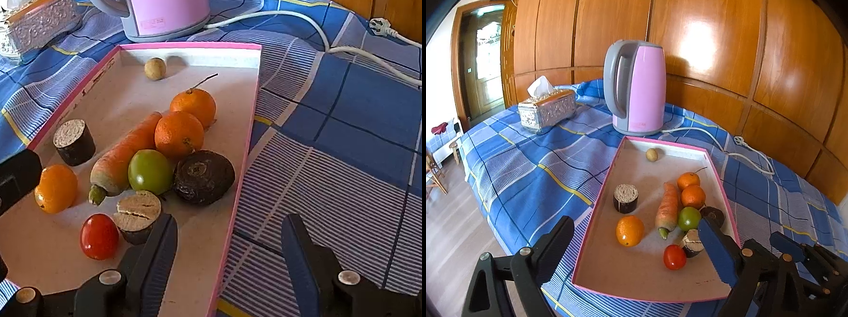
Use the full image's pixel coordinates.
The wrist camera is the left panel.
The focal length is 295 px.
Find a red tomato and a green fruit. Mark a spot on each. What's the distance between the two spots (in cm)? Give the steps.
Red tomato: at (98, 235), depth ~ 16.3 cm
Green fruit: at (150, 169), depth ~ 19.0 cm
Offset in the image plane ~ 4.9 cm
Depth offset = 19.0 - 16.3 = 2.7 cm
Total distance = sqrt(offset in the image plane**2 + depth offset**2) = sqrt(4.9**2 + 2.7**2) = 5.6 cm
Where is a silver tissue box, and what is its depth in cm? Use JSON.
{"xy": [36, 23], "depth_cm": 42.3}
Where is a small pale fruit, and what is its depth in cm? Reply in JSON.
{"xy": [155, 69], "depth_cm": 30.9}
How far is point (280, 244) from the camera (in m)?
0.18
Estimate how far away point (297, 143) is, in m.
0.25
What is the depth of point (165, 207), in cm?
20.0
